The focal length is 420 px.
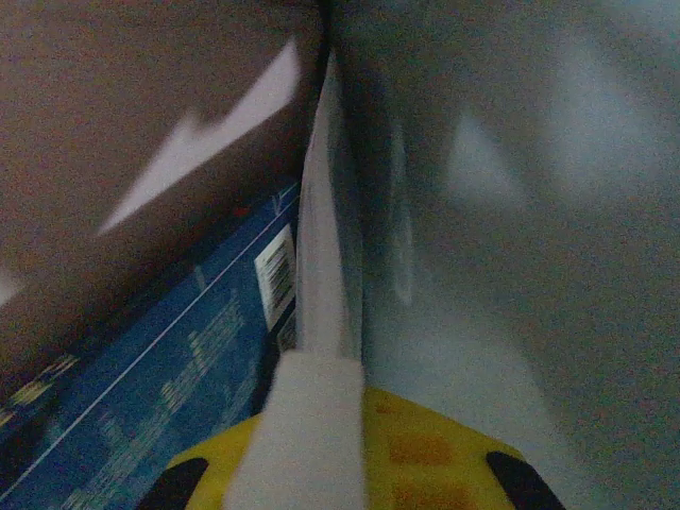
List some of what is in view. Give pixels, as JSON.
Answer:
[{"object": "blue book", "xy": [158, 384]}]

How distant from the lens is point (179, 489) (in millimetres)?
56

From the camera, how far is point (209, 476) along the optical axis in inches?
2.31

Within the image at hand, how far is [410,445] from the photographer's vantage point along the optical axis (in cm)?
7.1

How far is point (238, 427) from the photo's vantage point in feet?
0.240

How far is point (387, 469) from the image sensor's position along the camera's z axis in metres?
0.060

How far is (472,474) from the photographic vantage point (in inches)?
2.29
